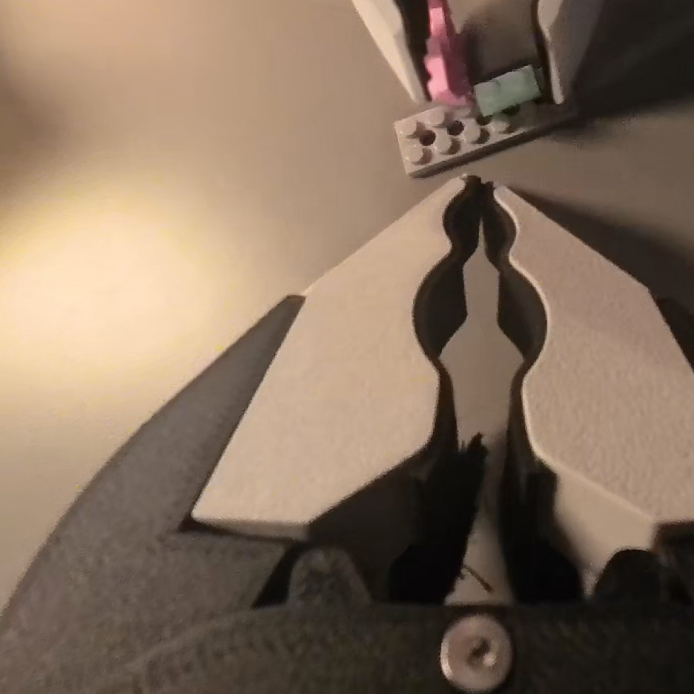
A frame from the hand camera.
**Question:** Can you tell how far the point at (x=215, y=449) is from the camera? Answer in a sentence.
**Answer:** The z-distance from the camera to the point at (x=215, y=449) is 0.080 metres.

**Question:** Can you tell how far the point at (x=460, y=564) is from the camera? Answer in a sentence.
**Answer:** The z-distance from the camera to the point at (x=460, y=564) is 0.141 metres.

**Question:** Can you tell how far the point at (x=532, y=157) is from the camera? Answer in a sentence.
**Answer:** The z-distance from the camera to the point at (x=532, y=157) is 0.142 metres.

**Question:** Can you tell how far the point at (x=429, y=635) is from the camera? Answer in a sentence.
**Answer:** The z-distance from the camera to the point at (x=429, y=635) is 0.056 metres.

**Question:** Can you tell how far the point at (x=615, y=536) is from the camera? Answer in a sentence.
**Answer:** The z-distance from the camera to the point at (x=615, y=536) is 0.066 metres.

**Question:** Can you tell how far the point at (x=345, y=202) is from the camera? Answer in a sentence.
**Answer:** The z-distance from the camera to the point at (x=345, y=202) is 0.166 metres.

